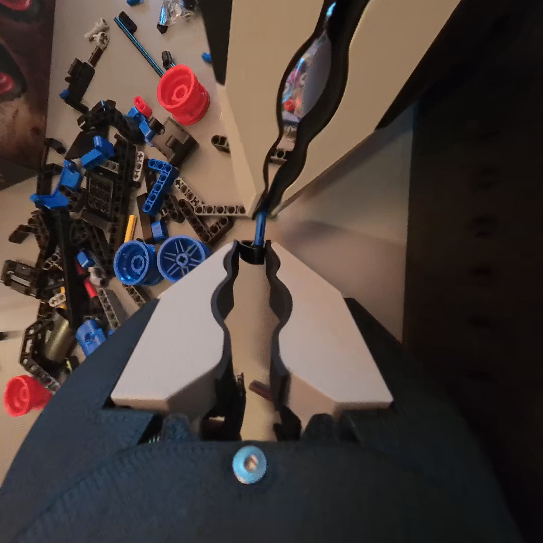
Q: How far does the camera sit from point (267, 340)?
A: 17 cm.
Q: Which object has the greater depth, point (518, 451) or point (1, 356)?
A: Point (1, 356).
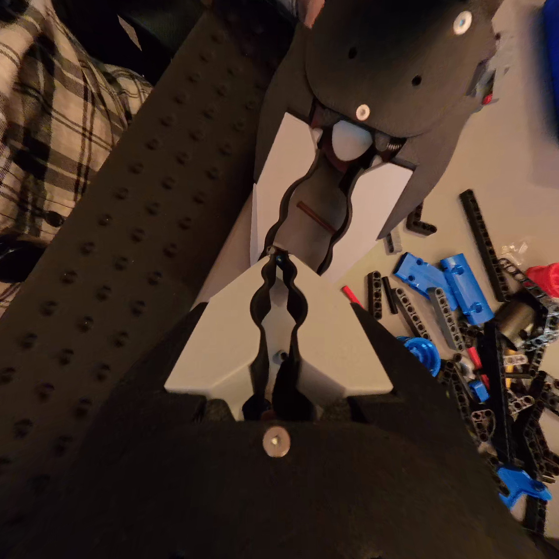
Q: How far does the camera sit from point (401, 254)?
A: 20 cm.
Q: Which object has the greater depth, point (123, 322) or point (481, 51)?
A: Point (123, 322).
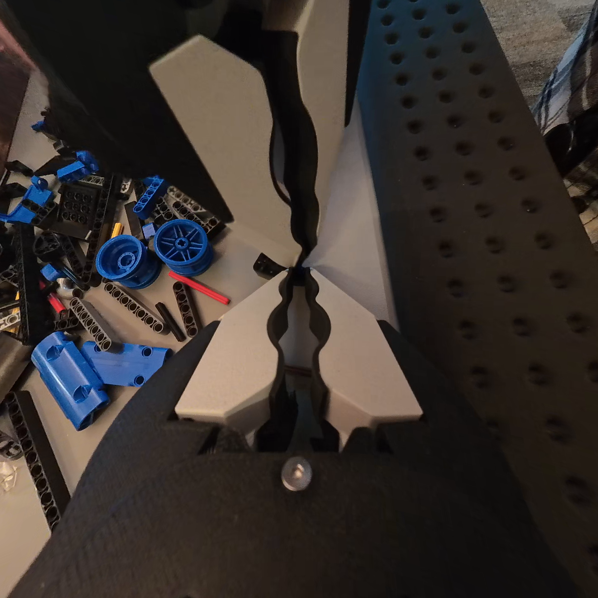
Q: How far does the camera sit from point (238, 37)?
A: 7 cm.
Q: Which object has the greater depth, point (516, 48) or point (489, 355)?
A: Point (516, 48).
